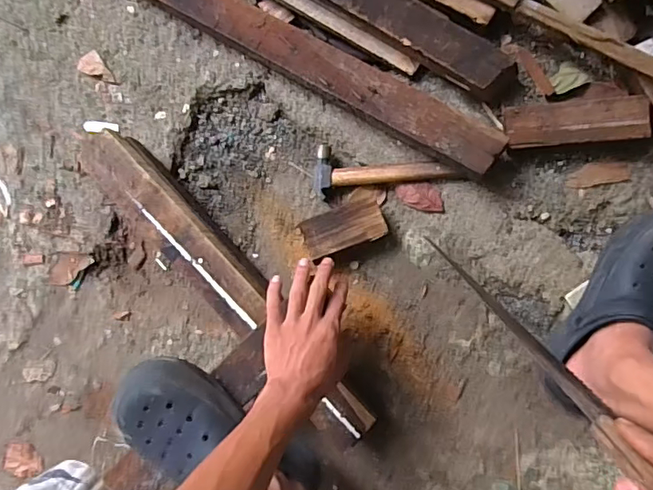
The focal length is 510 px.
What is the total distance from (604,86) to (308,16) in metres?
0.43

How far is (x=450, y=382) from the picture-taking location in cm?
72.4

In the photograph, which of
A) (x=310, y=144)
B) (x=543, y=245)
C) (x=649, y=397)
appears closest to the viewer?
(x=649, y=397)

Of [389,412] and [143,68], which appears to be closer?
[389,412]

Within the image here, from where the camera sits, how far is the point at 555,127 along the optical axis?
662 mm

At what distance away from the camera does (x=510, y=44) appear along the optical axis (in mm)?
713

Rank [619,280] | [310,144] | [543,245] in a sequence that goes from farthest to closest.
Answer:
[310,144] → [543,245] → [619,280]

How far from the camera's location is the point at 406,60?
719 mm

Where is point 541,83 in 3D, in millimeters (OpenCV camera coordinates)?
(301, -226, 698)

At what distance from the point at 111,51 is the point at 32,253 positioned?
35.3 centimetres

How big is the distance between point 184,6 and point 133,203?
0.31 metres

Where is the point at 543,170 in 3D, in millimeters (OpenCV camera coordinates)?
(303, -104, 703)

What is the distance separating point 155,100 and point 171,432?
511 mm

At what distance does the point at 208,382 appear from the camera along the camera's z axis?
0.61 metres

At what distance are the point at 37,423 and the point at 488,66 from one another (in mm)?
861

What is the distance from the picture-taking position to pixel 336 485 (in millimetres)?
749

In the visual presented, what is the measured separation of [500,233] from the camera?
709 millimetres

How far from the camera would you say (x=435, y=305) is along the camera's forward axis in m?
0.73

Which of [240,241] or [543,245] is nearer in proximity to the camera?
[543,245]

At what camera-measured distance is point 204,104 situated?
819 millimetres

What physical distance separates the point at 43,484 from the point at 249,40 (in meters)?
0.59

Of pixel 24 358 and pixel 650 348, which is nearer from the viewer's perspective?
pixel 650 348

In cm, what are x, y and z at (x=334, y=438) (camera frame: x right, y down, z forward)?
(1.2, 25.2, 67.7)
